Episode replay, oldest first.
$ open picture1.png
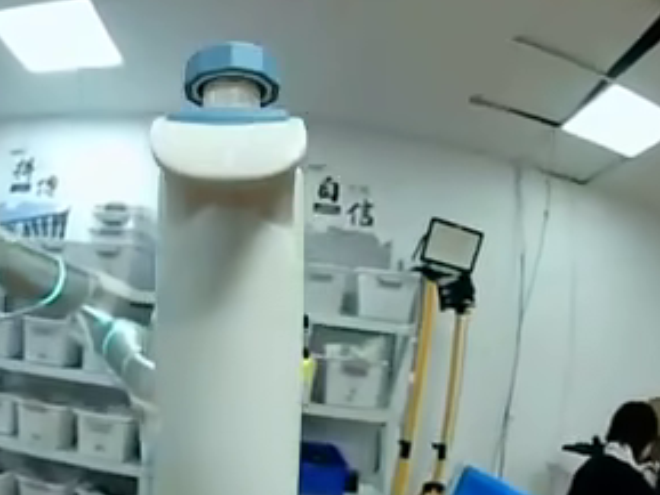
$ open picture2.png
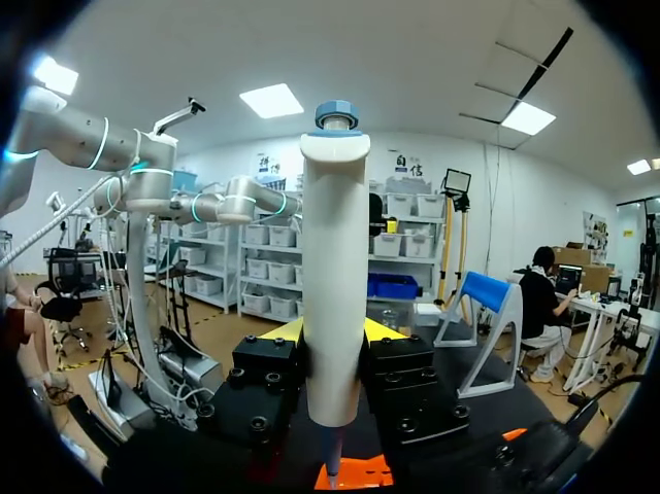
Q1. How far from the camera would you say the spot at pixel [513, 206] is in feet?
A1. 7 feet

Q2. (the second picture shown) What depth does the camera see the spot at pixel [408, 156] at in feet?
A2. 9 feet

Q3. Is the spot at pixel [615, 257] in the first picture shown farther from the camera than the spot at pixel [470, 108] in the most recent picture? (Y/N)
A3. Y

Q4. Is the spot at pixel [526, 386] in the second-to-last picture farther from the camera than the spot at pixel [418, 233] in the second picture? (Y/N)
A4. Y

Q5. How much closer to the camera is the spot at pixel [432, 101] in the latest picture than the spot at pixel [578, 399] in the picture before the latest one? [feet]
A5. 3 feet

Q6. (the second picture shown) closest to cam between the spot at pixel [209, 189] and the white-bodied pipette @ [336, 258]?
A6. the white-bodied pipette @ [336, 258]

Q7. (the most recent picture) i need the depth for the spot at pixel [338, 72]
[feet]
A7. 5 feet

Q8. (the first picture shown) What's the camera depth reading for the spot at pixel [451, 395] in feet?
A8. 8 feet

